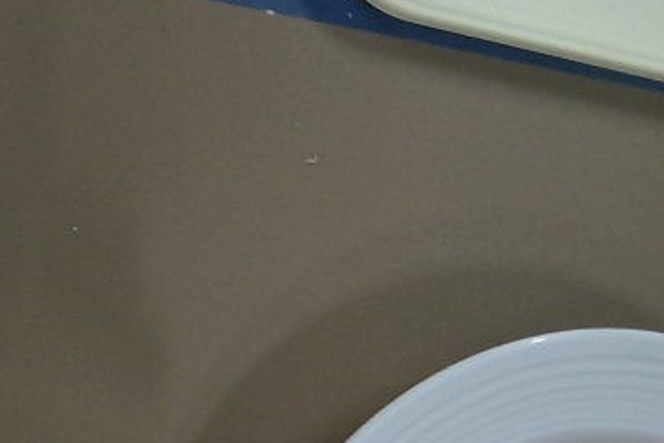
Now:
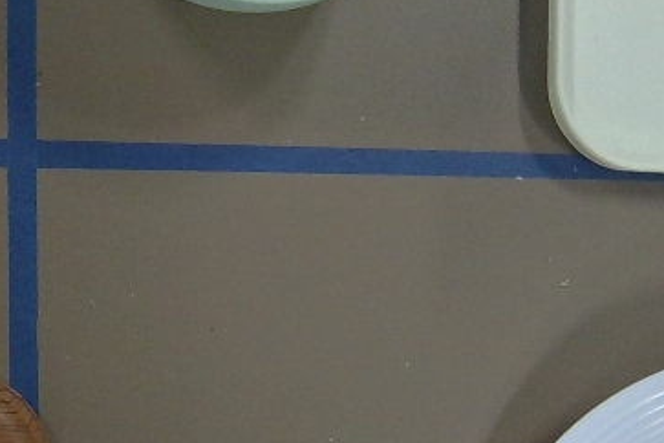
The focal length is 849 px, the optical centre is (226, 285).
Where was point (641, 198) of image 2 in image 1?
[435, 70]
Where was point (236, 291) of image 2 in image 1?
out of view
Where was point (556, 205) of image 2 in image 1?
[317, 58]
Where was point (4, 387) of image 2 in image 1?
out of view
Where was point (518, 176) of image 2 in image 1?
[270, 10]
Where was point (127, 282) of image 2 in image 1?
out of view
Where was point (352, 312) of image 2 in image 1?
[9, 146]
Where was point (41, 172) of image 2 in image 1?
out of view
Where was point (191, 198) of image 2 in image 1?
out of view
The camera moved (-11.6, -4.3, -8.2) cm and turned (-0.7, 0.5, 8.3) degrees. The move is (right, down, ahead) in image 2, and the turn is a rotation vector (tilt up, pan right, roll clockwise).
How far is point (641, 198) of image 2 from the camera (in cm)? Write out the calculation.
Match in image 1: (435, 70)
Lens distortion: small
Corrected for the turn = (435, 70) rotated by (0.7, -0.5, -8.3) degrees = (394, 32)
Parallax in x = 394 - 641 = -247 px
Pixels from centre = 394 - 226 = 168 px
Depth = (focal length * move right - pixels from centre * move ahead) / parallax = (849 * (-11.6) - 168 * (-8.2)) / (-247) = (-9848.4 - (-1377.6)) / (-247) = -8470.8 / (-247) = 34.3 cm
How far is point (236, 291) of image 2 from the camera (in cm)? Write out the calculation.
Match in image 1: out of view, so can't triangulate
Depth by eye: about 31.3 cm
